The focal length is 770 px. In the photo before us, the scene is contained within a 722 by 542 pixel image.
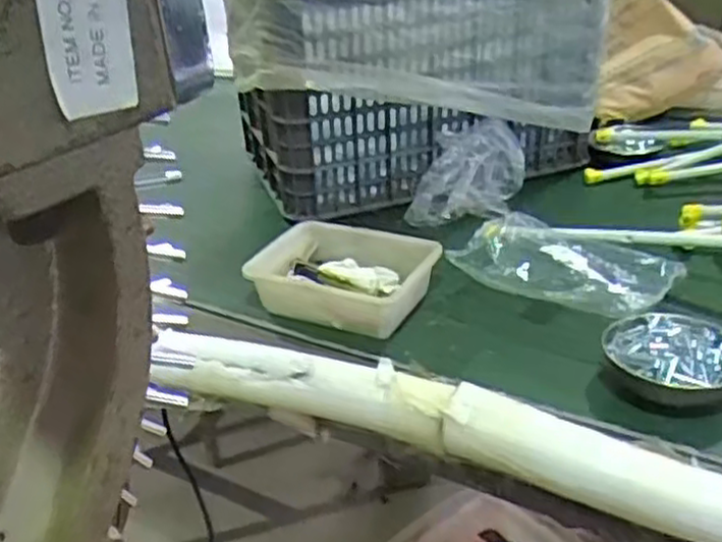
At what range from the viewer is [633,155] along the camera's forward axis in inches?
57.56

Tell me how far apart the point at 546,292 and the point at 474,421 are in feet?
0.963

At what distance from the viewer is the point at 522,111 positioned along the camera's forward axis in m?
1.359

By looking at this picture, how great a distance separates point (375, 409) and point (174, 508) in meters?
1.212

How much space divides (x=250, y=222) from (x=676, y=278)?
2.412 feet

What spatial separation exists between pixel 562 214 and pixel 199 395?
0.726 m

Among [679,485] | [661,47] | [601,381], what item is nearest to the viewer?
[679,485]

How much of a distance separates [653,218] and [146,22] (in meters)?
1.286

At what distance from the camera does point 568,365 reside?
954 millimetres

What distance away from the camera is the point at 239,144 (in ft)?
5.583

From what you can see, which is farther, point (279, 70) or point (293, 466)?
point (293, 466)

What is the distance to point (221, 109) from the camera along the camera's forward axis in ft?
5.513

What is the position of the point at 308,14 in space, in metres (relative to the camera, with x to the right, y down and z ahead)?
(-0.079, -0.380, 1.140)

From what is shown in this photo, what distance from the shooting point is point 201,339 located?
0.982 meters

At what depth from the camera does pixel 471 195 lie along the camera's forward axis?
133.8 centimetres

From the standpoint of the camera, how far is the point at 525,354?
97.8 cm

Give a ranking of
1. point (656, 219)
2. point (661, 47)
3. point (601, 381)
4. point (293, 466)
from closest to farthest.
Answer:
point (601, 381) → point (656, 219) → point (661, 47) → point (293, 466)

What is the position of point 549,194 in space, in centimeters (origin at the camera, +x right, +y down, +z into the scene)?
(34.2, -14.0, 140.9)

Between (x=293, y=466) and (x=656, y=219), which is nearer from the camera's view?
(x=656, y=219)

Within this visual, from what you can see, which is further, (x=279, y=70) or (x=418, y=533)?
(x=418, y=533)

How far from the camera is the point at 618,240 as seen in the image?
108.6cm

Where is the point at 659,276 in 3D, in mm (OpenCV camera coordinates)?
(388, 7, 1013)

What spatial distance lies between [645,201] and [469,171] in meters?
0.310
